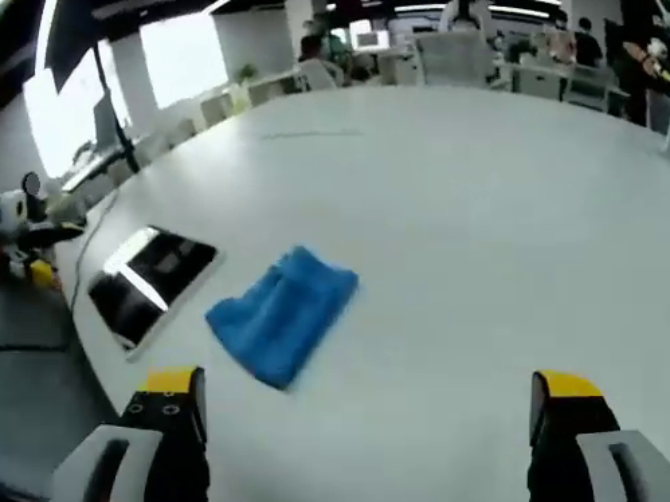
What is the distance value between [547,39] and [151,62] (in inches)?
241.15

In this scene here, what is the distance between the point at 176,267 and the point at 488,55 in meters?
2.00

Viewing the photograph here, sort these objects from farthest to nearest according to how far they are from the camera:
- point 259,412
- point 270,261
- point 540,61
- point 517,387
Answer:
point 540,61, point 270,261, point 259,412, point 517,387

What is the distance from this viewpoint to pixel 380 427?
145mm

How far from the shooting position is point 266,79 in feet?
12.21

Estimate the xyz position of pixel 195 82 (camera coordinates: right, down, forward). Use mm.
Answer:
(-2689, -3125, 4169)

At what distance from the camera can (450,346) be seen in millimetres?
175

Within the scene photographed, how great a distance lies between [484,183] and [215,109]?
5041mm

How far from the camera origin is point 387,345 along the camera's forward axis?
188mm

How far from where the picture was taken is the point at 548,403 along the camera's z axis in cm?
6.5

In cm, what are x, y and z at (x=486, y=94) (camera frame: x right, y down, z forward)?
(48.4, -50.9, 72.0)

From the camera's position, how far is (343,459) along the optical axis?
5.25 inches

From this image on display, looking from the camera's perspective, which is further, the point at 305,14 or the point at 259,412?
the point at 305,14

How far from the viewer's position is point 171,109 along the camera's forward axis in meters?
3.94

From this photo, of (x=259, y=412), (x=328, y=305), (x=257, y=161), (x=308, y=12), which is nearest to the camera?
(x=259, y=412)

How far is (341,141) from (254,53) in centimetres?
622.3

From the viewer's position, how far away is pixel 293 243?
294 millimetres

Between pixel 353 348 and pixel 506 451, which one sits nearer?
pixel 506 451

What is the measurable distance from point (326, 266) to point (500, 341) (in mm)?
150

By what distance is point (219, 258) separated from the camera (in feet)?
0.97

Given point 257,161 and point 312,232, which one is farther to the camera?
point 257,161

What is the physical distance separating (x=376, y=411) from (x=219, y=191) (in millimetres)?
417

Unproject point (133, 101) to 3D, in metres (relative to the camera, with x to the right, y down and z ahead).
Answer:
(-3.420, -2.444, 3.342)
